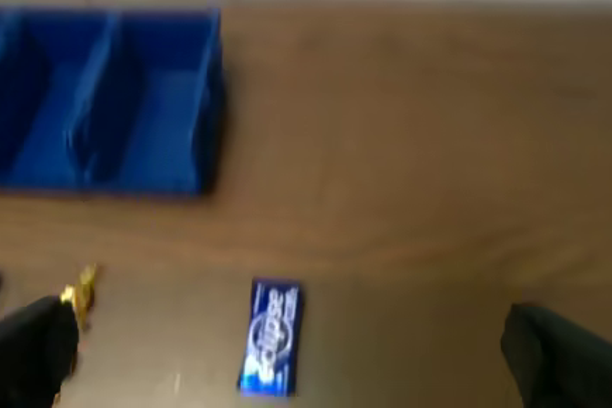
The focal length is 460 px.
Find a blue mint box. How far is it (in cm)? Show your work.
Location: (276, 301)
Edge pixels: (248, 336), (297, 341)
Size in pixels = sqrt((297 - 248)**2 + (341 - 336)**2) = 49 px
Actual size ~ 3.5 cm
Depth = focal length * actual size / size in pixels = 460 * 3.5 / 49 = 32.9 cm
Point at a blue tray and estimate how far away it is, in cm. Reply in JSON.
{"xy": [92, 106], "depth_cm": 37.2}
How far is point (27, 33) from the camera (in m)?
0.439
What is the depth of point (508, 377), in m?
0.328
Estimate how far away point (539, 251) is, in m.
0.380
